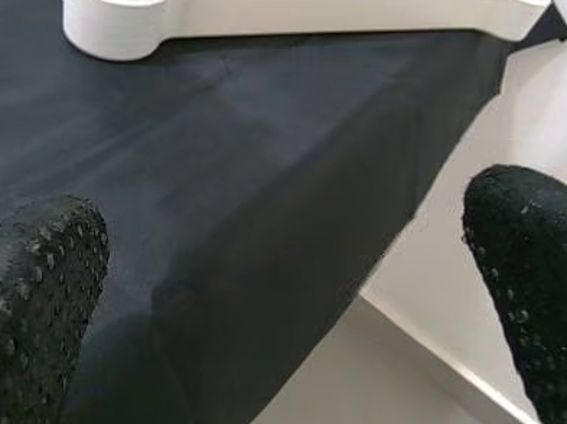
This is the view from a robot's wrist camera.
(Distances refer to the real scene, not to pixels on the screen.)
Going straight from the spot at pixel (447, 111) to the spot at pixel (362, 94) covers 11.1 centimeters.
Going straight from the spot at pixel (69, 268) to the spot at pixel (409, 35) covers 35.9 centimeters.
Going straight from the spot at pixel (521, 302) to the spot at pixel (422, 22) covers 34.6 centimeters.
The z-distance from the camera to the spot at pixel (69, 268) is 8.3 centimeters.
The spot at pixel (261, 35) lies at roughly 33.1 centimeters from the camera.
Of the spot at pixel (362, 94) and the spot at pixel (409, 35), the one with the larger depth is the spot at pixel (409, 35).
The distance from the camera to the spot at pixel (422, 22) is 39.6 centimeters.
